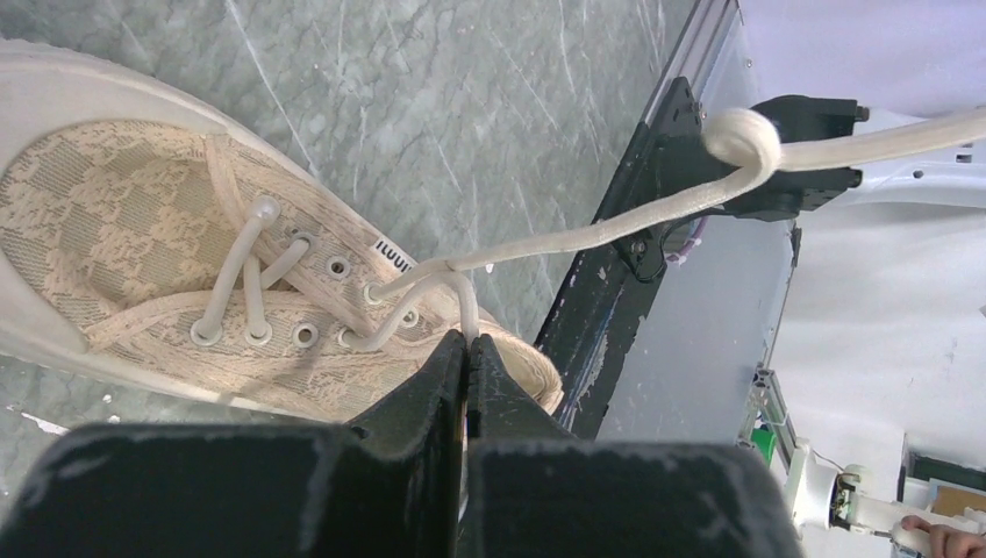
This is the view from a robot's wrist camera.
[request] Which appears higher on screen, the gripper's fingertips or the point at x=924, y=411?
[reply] In the picture, the gripper's fingertips appear higher than the point at x=924, y=411.
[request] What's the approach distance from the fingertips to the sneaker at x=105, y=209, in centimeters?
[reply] Looks like 2.5 centimeters.
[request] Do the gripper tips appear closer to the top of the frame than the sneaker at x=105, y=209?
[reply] No.
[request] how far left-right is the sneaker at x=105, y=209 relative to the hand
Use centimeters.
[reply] My estimate is 10.6 centimeters left.
